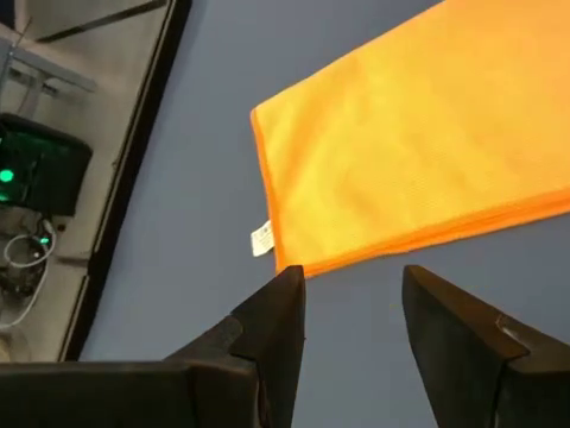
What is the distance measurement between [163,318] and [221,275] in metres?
0.091

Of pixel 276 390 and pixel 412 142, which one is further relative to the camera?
pixel 412 142

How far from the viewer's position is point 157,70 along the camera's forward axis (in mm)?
462

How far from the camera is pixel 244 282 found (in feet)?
1.030

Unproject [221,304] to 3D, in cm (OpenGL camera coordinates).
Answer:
(-5.2, -7.6, -32.6)

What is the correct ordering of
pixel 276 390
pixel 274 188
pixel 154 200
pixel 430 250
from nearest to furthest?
pixel 276 390 < pixel 430 250 < pixel 274 188 < pixel 154 200

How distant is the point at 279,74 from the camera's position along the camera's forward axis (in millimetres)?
332

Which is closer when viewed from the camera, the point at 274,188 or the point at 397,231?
the point at 397,231

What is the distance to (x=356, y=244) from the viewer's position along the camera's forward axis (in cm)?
24.4

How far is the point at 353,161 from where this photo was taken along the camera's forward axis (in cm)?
25.9

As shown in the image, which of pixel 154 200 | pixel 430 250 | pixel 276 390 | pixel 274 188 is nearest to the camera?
pixel 276 390

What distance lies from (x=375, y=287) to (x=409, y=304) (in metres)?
0.147

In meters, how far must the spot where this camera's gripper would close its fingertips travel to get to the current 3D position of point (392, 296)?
0.132

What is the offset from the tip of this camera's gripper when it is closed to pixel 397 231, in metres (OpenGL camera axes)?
(0.049, 0.010, -0.120)

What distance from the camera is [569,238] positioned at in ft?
0.569

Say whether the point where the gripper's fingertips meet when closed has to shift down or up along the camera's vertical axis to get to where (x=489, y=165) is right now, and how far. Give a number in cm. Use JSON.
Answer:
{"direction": "up", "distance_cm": 4.6}

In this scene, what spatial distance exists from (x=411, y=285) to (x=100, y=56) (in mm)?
2358

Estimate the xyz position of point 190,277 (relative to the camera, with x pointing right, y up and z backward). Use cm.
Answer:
(-8.6, -5.9, -36.3)

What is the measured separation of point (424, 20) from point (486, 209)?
0.135 m

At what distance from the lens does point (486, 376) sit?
6.0 cm

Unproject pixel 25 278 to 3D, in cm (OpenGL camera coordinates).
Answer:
(-120.3, -30.2, -187.9)

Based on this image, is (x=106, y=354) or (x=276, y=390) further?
(x=106, y=354)

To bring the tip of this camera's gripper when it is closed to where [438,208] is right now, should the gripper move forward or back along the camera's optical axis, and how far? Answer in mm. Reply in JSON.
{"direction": "forward", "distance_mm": 106}

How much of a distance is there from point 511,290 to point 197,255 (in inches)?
10.33

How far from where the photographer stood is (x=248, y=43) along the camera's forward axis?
36.8cm

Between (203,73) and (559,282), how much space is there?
36.9 centimetres

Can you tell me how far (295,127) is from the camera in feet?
0.986
